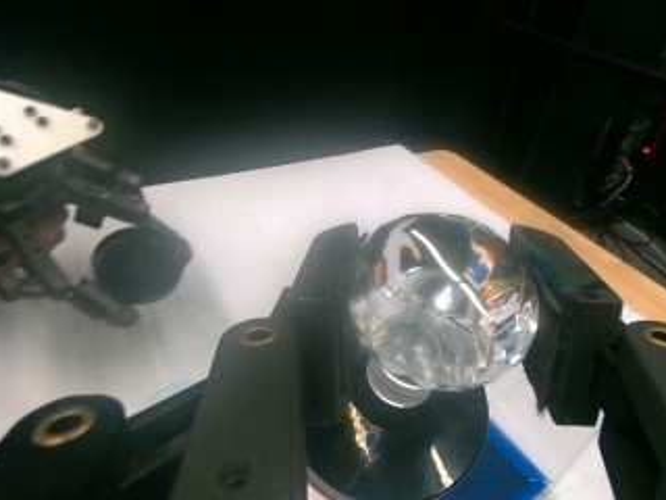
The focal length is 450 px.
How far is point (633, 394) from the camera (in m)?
0.064
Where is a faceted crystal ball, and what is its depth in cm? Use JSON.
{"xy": [444, 351], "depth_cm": 8.0}
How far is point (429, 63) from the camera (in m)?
1.296
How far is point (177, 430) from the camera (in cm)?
6.6
